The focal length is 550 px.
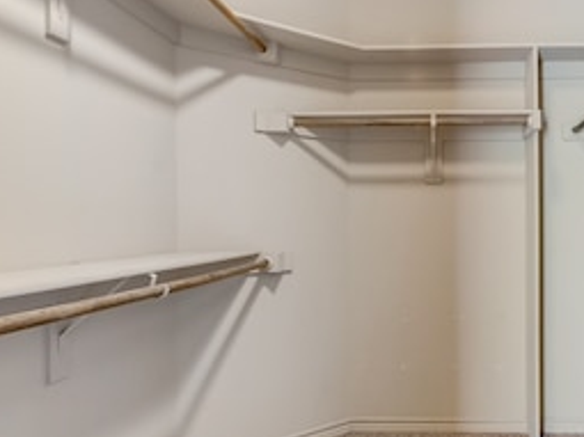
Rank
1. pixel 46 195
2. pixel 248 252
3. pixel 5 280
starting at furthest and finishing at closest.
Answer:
pixel 248 252
pixel 46 195
pixel 5 280

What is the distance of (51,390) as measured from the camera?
1762 millimetres

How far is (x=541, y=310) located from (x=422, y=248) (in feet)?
2.22

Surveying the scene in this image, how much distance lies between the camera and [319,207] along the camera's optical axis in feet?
9.09

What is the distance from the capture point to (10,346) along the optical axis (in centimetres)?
162

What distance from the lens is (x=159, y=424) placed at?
2.34 meters

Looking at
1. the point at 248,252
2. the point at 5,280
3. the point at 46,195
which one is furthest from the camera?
the point at 248,252

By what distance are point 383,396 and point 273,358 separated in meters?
0.62

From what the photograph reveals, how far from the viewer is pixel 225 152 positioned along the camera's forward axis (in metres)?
2.57

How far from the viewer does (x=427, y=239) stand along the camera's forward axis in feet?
9.03

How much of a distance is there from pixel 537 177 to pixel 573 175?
46cm

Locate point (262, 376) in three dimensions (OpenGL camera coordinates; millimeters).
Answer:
(-95, -728, -2629)

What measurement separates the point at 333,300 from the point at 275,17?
54.4 inches

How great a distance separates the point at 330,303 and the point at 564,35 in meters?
1.81

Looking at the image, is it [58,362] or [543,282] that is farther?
[543,282]

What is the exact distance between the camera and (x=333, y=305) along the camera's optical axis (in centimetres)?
280

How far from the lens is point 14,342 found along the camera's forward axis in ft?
5.36

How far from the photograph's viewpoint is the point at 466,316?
2.70m

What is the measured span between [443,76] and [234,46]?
1.02m

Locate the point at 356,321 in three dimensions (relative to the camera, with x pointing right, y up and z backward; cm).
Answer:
(36, -53, -283)

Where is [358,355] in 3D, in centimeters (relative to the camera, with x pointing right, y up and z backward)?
(37, -71, -283)

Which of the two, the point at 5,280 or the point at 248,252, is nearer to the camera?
the point at 5,280

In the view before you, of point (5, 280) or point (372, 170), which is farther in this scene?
point (372, 170)
